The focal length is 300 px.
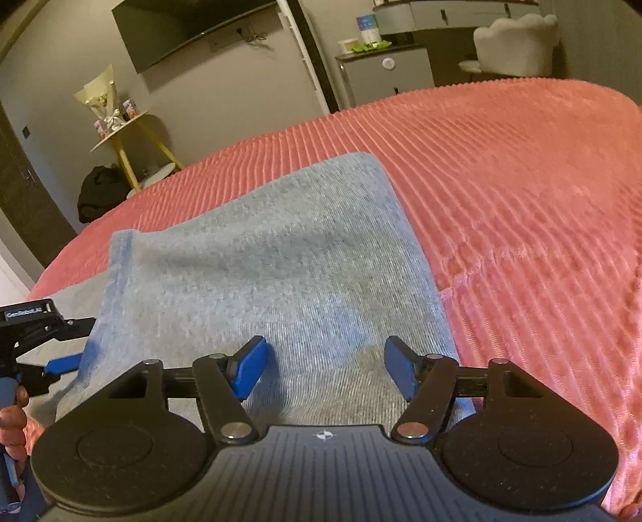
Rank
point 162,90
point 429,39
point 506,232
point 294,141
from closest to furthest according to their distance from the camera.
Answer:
1. point 506,232
2. point 294,141
3. point 429,39
4. point 162,90

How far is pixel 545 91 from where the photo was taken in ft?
1.18

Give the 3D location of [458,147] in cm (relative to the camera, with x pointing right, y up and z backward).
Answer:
(15.1, 14.5, -30.0)

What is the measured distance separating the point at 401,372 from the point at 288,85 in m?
1.91

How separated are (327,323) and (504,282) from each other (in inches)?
4.68

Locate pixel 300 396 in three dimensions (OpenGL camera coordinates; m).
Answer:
(-0.012, -0.057, -0.130)

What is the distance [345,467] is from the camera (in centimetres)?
4.8

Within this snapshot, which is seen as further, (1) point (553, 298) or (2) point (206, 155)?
(2) point (206, 155)

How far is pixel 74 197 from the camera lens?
1.82 metres

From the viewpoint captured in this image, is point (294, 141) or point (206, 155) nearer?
point (294, 141)

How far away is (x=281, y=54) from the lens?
1.43 m

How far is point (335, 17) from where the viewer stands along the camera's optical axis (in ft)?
3.92

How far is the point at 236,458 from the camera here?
0.05 meters

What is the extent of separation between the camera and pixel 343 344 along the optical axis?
141mm

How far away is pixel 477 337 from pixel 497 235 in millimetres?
91

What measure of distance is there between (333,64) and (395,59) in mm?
421

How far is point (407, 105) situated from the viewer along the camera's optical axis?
1.461 feet

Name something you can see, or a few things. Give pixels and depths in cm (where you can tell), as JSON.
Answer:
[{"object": "side table", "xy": [125, 163], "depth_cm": 136.5}, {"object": "ribbed coral bedspread", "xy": [502, 169], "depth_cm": 25.2}, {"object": "grey-blue knit pants", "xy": [257, 257]}]
